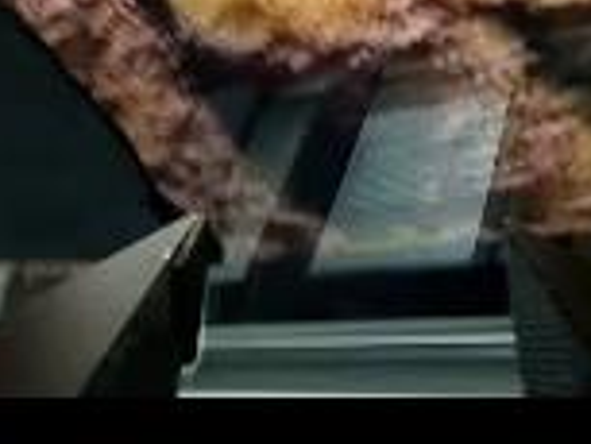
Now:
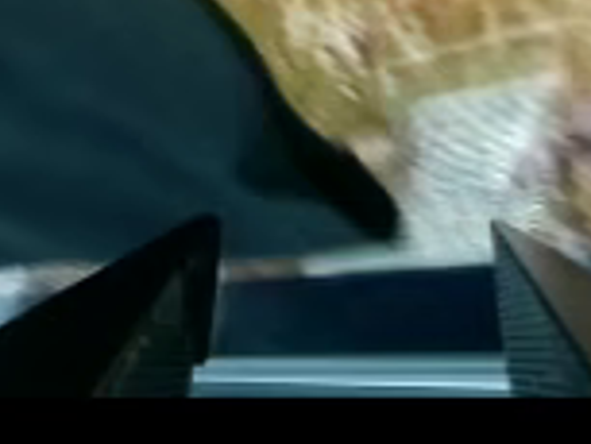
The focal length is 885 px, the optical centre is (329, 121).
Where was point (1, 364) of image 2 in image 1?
on the gripper
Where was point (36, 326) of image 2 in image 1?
on the gripper
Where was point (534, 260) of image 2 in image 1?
on the gripper
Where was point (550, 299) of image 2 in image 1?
on the gripper
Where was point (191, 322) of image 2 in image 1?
on the gripper
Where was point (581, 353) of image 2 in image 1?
on the gripper
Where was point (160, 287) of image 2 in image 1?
on the gripper
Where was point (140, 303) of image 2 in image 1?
on the gripper
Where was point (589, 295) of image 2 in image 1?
on the gripper
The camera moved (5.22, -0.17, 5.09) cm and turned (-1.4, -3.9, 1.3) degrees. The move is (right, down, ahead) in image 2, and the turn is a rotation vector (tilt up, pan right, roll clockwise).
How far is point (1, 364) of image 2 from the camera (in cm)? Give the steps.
Same point in image 1: it moves with the camera, so can't triangulate
Estimated depth ~ 10.5 cm
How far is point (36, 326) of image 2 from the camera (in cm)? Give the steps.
Same point in image 1: it moves with the camera, so can't triangulate
Estimated depth ~ 11.6 cm
